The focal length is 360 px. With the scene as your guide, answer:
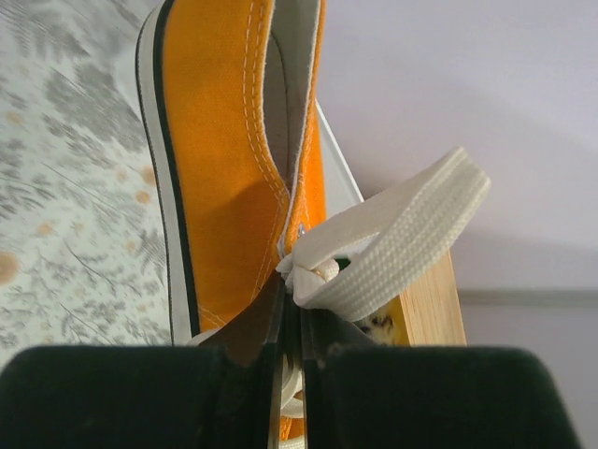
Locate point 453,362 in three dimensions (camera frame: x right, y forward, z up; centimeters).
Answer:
(1.4, 3.3, -1.2)

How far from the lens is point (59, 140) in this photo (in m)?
0.487

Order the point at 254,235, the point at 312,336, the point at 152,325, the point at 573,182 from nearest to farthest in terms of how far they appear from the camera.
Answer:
1. the point at 312,336
2. the point at 254,235
3. the point at 152,325
4. the point at 573,182

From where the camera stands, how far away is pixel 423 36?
0.518m

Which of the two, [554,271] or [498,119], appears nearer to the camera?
[498,119]

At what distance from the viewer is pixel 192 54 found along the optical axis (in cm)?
13.0

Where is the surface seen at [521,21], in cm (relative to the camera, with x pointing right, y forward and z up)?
(28.7, 46.7, 27.1)

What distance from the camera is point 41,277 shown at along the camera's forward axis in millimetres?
455

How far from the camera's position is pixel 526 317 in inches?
36.51

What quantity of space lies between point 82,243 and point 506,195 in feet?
2.441

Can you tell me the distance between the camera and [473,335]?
3.180ft

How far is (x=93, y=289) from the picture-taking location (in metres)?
0.503

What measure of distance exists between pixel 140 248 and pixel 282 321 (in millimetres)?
531

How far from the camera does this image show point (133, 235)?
1.829ft

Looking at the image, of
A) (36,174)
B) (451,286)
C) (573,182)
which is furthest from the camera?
(451,286)

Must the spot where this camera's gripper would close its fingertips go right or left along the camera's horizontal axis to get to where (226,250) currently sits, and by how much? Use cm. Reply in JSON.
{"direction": "left", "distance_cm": 2.6}

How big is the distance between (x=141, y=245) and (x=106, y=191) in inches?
3.77

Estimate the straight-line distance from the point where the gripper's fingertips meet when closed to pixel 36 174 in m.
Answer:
0.468

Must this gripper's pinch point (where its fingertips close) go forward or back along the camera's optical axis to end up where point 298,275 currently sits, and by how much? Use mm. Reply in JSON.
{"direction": "back", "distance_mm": 30}

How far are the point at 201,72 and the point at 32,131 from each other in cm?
46.0

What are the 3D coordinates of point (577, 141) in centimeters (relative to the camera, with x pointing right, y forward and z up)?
(44.6, 57.8, 14.2)

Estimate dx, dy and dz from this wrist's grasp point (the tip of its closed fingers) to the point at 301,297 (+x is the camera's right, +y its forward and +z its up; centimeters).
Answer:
(0.4, -4.5, -0.1)

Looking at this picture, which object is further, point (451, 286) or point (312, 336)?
point (451, 286)

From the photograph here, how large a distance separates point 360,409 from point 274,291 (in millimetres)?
83

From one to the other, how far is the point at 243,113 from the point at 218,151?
0.056ft

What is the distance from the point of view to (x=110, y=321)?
20.39 inches

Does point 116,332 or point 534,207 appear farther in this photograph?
point 534,207
